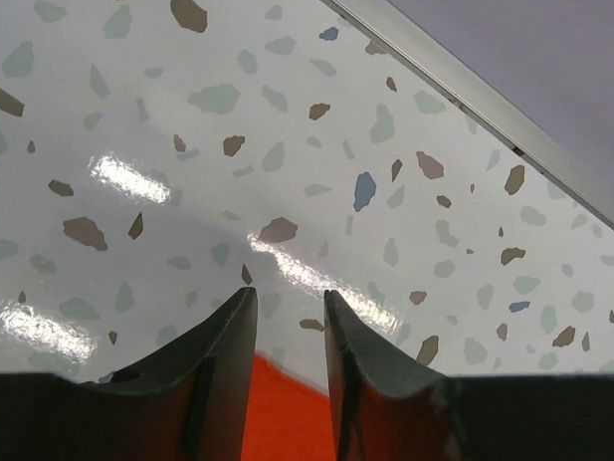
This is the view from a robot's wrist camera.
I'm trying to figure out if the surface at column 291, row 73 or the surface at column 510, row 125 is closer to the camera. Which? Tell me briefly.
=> I'd say the surface at column 291, row 73.
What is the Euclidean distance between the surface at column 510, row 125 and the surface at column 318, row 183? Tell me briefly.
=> Estimated: 5 inches.
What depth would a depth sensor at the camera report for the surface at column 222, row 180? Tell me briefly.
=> The surface at column 222, row 180 sits about 8 inches away.
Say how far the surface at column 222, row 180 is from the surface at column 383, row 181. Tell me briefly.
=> About 3 inches apart.
